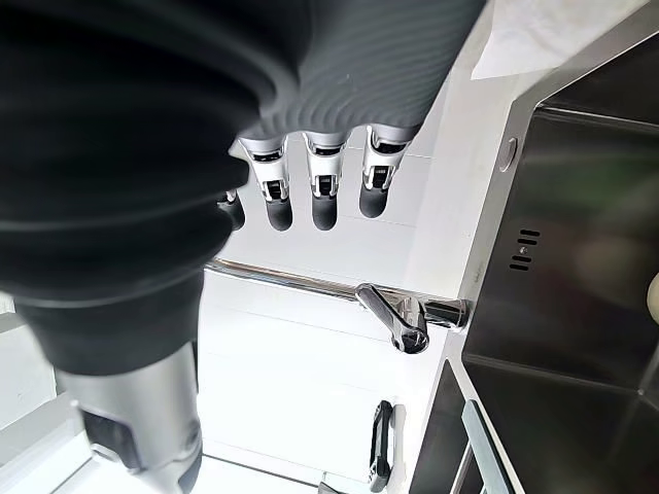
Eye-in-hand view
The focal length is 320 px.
Operator: Given the point at (x=505, y=361) and the point at (x=224, y=208), return the one closer to the camera.
Robot: the point at (x=224, y=208)
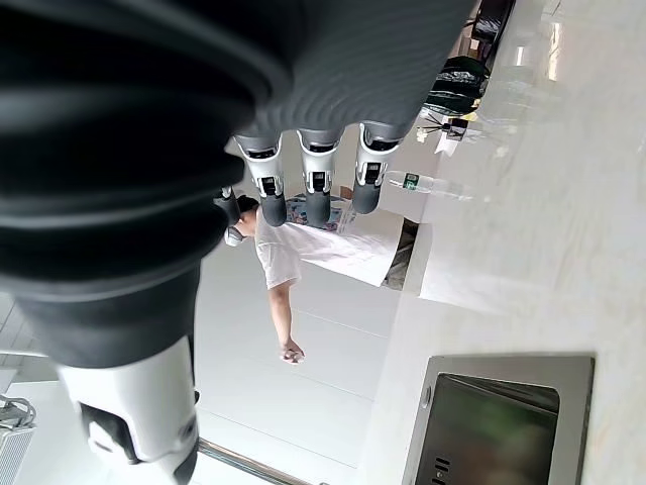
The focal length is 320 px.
Operator: Given the point at (x=156, y=384) and the point at (x=384, y=280), return the one closer to the camera.
Robot: the point at (x=156, y=384)
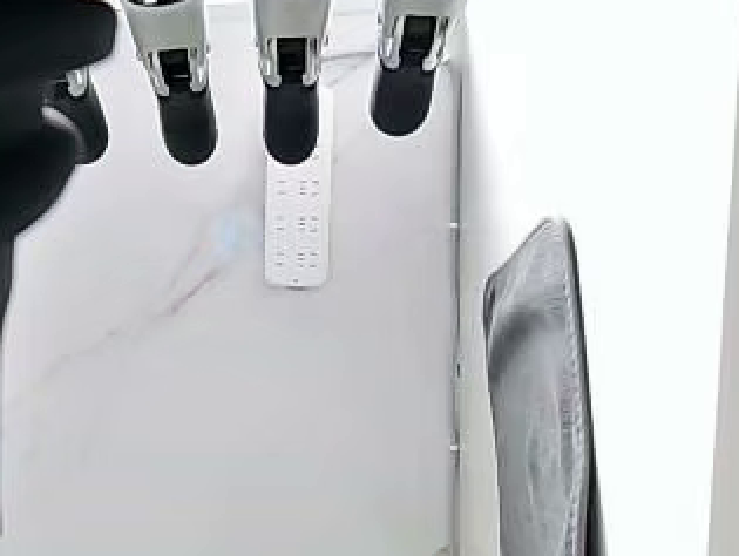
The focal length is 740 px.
Operator: Given the point at (x=200, y=327) and the point at (x=97, y=31), return the one closer to the camera.
Robot: the point at (x=97, y=31)
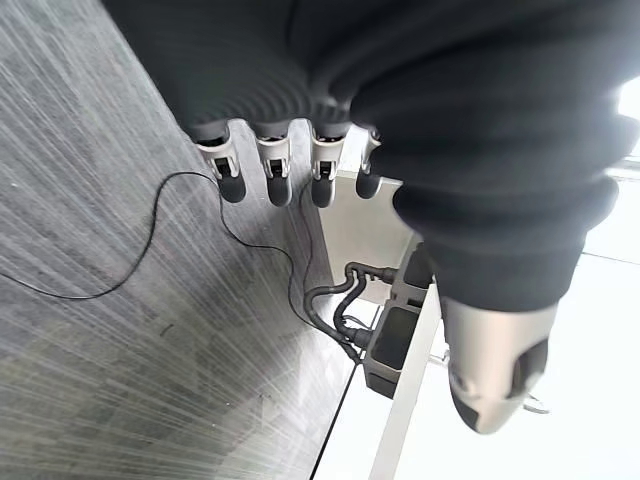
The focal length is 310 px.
Operator: Given the point at (x=625, y=115) and the point at (x=130, y=330), return the one closer to the camera.
Robot: the point at (x=625, y=115)
